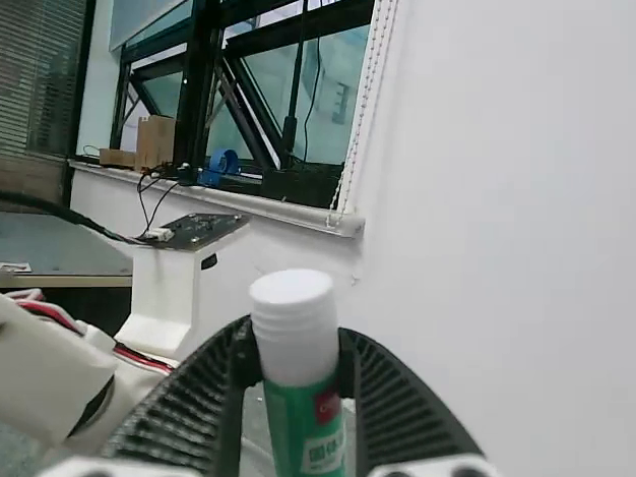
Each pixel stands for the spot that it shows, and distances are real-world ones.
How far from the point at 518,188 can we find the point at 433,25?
9.41 inches

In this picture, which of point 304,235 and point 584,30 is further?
point 304,235

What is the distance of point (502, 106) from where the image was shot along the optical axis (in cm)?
51.5

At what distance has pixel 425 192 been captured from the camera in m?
0.595

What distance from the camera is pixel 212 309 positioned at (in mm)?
1028

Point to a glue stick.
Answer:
(300, 402)

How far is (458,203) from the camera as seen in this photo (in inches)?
21.93

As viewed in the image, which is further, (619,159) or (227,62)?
(227,62)

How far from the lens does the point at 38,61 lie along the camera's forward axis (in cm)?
225.8

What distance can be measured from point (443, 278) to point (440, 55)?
27.8cm

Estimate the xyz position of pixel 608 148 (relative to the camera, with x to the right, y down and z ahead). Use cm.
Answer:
(27.7, -8.5, 43.3)

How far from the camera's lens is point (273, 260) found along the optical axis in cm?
84.8

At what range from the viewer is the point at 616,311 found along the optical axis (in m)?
0.420

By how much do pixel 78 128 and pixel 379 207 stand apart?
86.76 inches

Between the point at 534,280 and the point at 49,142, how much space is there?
8.101 feet

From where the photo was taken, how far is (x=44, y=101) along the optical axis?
2291 mm

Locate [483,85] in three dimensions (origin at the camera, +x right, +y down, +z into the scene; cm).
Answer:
(19.3, -17.8, 53.2)

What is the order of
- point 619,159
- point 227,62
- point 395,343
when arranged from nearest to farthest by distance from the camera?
point 619,159 < point 395,343 < point 227,62
